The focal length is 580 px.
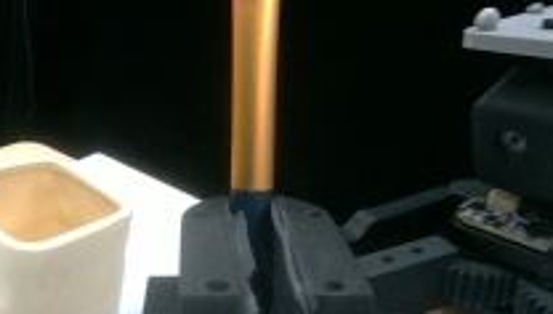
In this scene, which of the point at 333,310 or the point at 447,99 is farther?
the point at 447,99

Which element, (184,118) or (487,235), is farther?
(184,118)

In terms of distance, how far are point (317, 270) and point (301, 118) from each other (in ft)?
3.641

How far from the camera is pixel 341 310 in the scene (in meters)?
0.075

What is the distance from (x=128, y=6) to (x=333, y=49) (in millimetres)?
466

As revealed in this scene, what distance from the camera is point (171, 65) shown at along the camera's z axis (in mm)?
1239

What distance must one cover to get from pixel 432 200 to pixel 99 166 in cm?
46.6

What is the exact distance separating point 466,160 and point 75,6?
91.9 centimetres

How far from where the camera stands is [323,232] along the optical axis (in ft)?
0.306

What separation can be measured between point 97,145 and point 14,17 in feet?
1.161

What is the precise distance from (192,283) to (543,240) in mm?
132

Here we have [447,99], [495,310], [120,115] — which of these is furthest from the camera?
[120,115]

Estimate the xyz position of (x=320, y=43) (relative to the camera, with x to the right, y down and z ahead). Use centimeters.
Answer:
(7.9, -21.3, 114.4)

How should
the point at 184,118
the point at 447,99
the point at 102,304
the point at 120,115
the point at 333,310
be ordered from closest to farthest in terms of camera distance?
the point at 333,310 < the point at 102,304 < the point at 447,99 < the point at 184,118 < the point at 120,115

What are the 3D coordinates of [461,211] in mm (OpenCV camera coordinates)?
(58, 18, 192)

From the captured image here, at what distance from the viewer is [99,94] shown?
1.357 meters

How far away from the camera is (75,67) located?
138.0cm

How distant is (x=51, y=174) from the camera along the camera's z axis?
1.098 ft

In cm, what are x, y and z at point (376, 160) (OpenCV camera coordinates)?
(18.6, 1.0, 114.5)

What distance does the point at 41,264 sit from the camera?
25.6 centimetres

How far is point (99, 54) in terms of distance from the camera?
1332 mm

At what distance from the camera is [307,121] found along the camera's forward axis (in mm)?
1184

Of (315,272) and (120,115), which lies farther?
(120,115)
